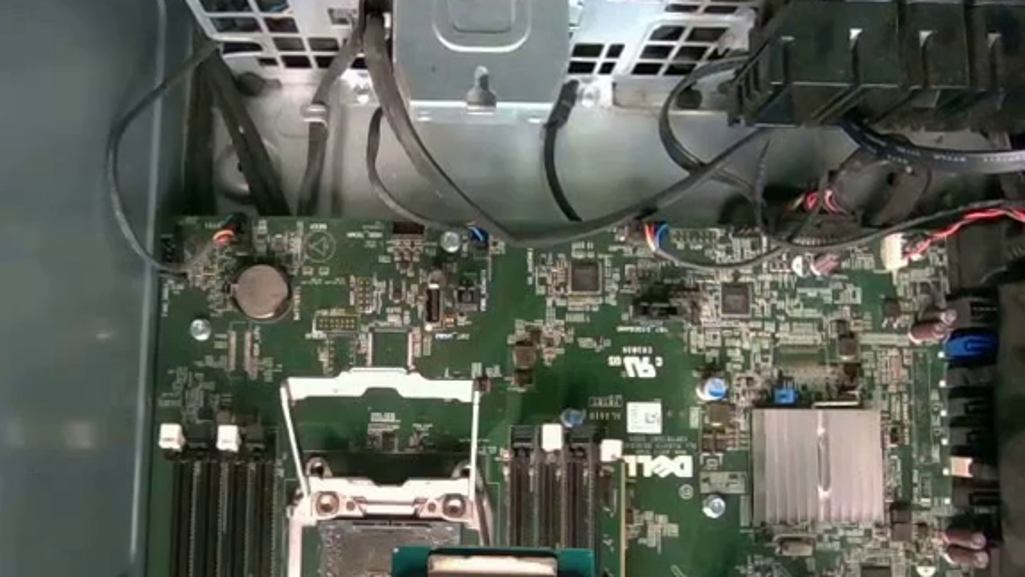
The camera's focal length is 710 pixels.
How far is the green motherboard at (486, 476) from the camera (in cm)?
26.8
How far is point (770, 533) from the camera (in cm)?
26.4
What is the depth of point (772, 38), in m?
0.20
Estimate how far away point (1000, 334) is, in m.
0.24
